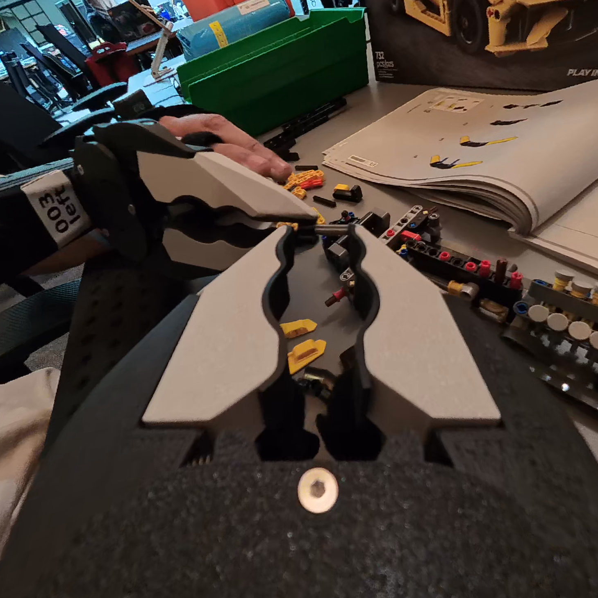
what depth is the point at (526, 389) at
Use inches. No need to be exact. Spell it out.
Answer:
three inches
Estimate how far from the lens the green bin located at (276, 69) is. Use inches. No need to be exact. Spell it out.
Answer:
seventeen inches
quick check: the point at (478, 296) or the open instruction booklet located at (527, 150) closer to cam?
Answer:
the point at (478, 296)
Give me the range from the camera to the blue roll located at (235, 22). Use inches. No need to be exact. Spell it out.
Answer:
thirty-nine inches
From the camera, how far is the point at (533, 347)? Use inches. No need to be exact. Spell it out.
Answer:
six inches
Depth reading at the point at (575, 299)? Use inches. No need to be exact. Spell it out.
Answer:
six inches
how far away is the point at (321, 242) from the camera in this shot
Use inches. No need to be exact. Spell it out.
Answer:
eleven inches
